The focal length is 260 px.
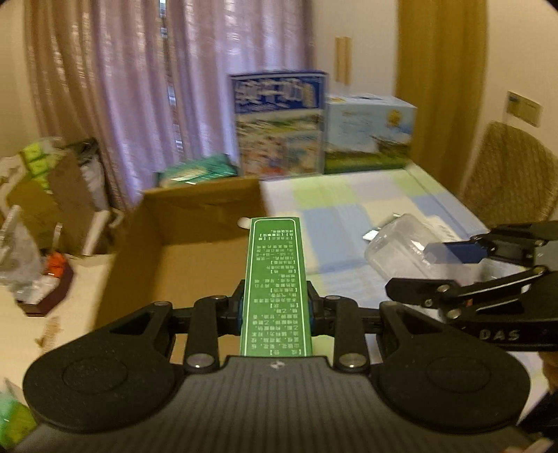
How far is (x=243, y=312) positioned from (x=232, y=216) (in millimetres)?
360

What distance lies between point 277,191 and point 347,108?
27.5 centimetres

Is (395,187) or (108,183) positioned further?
(108,183)

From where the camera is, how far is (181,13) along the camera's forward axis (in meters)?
0.984

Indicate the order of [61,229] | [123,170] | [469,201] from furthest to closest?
[123,170] > [469,201] > [61,229]

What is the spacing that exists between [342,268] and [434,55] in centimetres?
81.3

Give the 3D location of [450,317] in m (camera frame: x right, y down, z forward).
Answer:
(0.081, 0.044, 0.096)

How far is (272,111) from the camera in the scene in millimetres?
561

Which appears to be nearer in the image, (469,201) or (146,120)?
(469,201)

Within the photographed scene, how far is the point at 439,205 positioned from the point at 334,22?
0.991m

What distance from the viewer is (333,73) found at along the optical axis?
3.497ft

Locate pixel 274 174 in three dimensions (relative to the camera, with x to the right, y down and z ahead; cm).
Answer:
(-0.8, -12.6, 66.4)

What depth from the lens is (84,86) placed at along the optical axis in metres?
1.036

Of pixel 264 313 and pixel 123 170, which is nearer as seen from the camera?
pixel 264 313

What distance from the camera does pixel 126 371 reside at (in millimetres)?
49

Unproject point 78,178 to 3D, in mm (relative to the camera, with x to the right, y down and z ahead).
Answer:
(-987, -220, 998)

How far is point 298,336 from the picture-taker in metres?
0.099

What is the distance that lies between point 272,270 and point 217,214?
34.1cm

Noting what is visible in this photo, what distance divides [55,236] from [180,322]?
1092 mm

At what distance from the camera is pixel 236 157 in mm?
615

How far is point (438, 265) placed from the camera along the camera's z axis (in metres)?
0.156

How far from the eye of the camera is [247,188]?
1.406ft

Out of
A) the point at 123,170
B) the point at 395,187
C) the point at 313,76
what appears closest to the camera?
the point at 313,76
